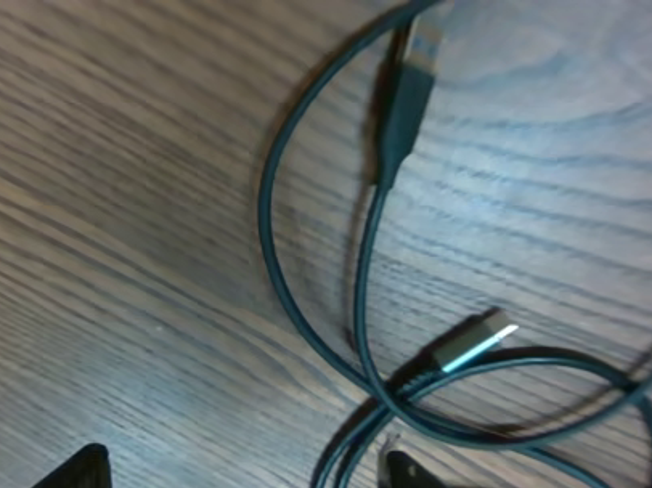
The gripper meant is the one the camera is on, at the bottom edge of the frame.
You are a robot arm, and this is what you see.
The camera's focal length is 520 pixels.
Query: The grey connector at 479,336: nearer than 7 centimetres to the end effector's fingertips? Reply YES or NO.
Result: NO
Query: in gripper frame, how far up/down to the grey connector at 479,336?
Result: 2.2 centimetres down
